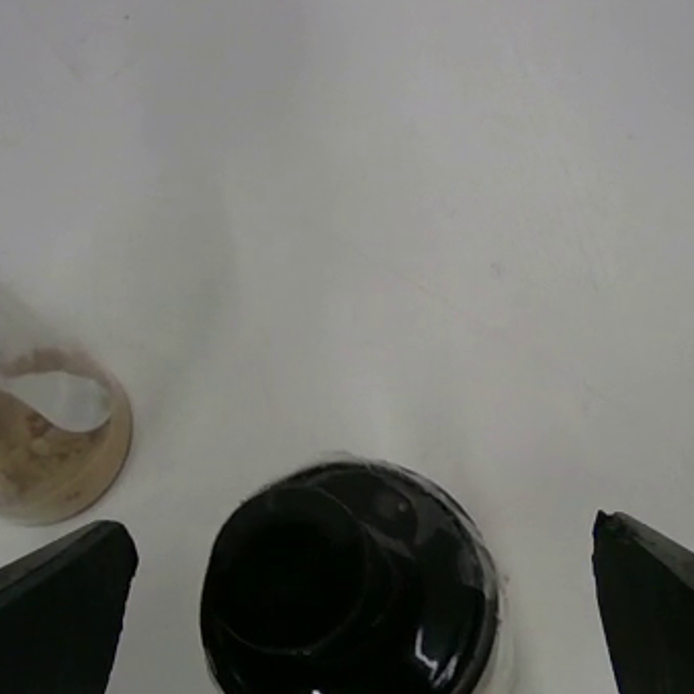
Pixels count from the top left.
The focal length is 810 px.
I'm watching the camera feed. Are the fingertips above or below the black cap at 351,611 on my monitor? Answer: above
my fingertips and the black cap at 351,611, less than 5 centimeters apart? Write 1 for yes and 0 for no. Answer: 1
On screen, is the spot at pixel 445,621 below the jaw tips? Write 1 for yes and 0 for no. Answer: 1
